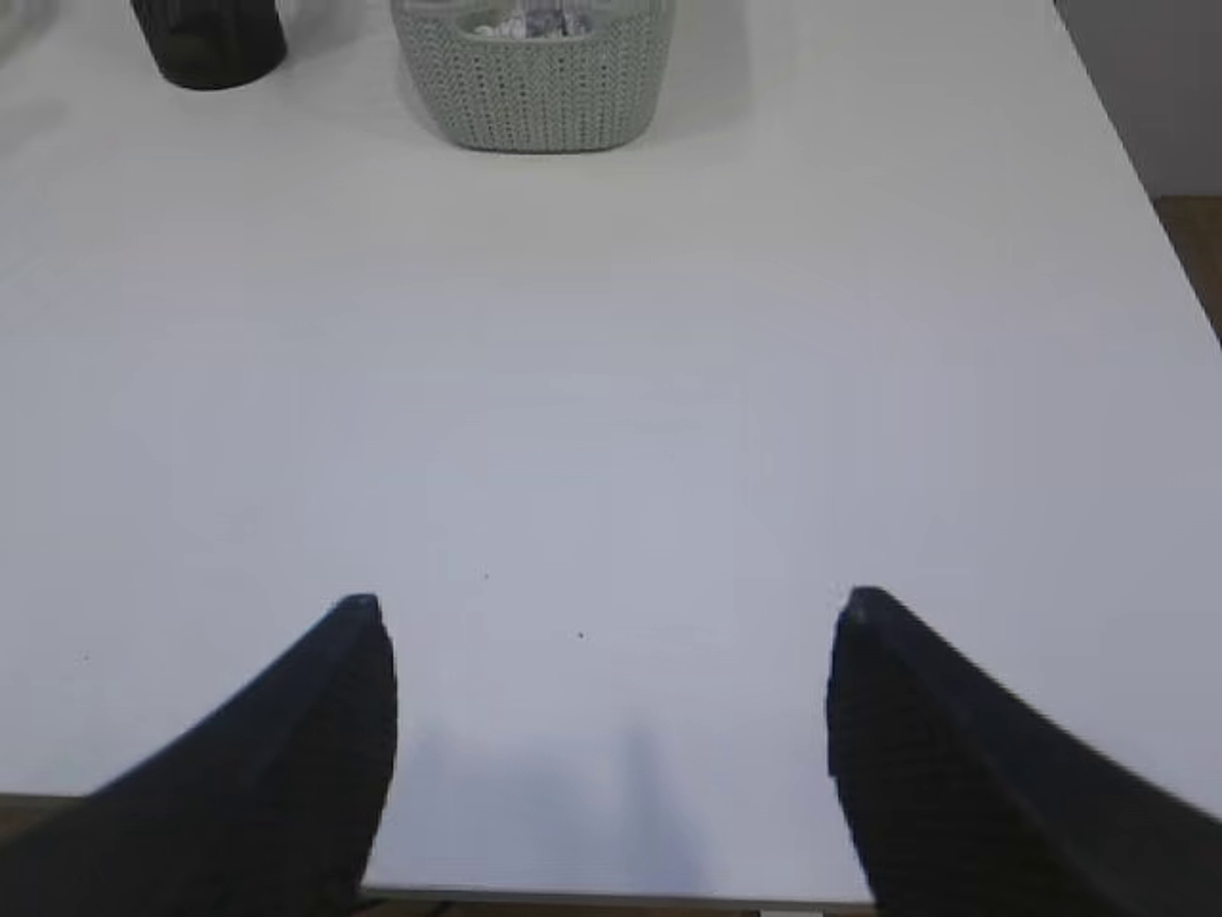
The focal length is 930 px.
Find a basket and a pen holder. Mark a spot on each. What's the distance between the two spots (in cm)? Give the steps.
Basket: pixel (579, 94), depth ≈ 49.5 cm
Pen holder: pixel (205, 42), depth ≈ 55.2 cm
Offset across the image ≈ 22.6 cm
Depth offset = 55.2 - 49.5 = 5.7 cm
Total distance = √(offset across the image² + depth offset²) = √(22.6² + 5.7²) = 23.3 cm
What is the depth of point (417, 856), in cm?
31.8
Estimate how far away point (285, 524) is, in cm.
39.4
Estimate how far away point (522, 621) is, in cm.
36.7
